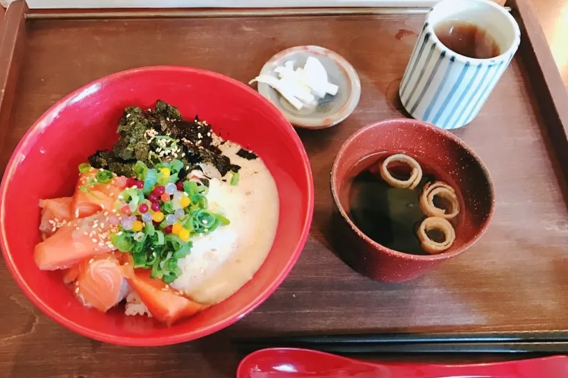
- What is the distance between the red bowl at [94, 133] and the salmon sashimi slice at [76, 242], measured point to point?
- 7.7 cm
- Can you tell how far the salmon sashimi slice at [76, 242] is from the camera?
- 37.7 cm
- Estimate how far from the lens the striped ceramic cup is.
- 42.7 cm
- Looking at this photo, is the red bowl rim at [174, 337] farther from the camera than the red bowl at [94, 133]?
- no
- Could you estimate how far the small saucer at [330, 102] is from the camera?
- 47.2 cm
- How far away does the spot at pixel [63, 220] sit from the point where this was shot?
- 39.7 cm
- How far into the scene is the spot at pixel [195, 49], counting from the camera?
- 50.6 cm
